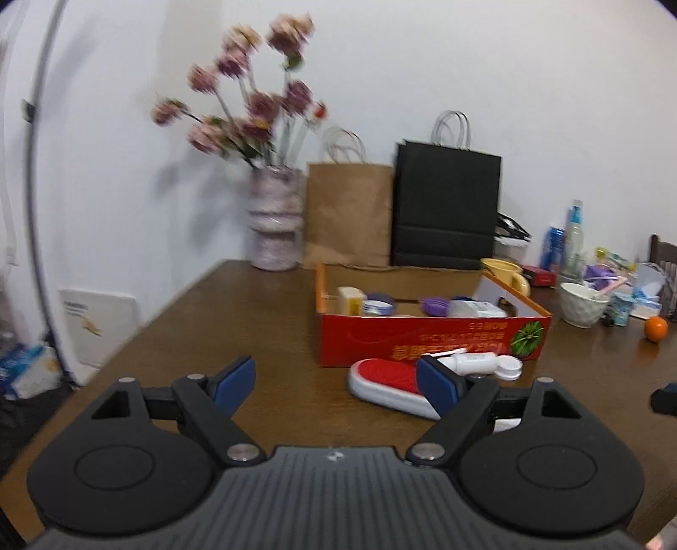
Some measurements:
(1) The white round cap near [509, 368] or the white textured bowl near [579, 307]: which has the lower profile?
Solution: white round cap
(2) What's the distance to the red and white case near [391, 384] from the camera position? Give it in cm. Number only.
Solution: 30.2
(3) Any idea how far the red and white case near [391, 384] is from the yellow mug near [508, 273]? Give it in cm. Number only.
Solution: 44.5
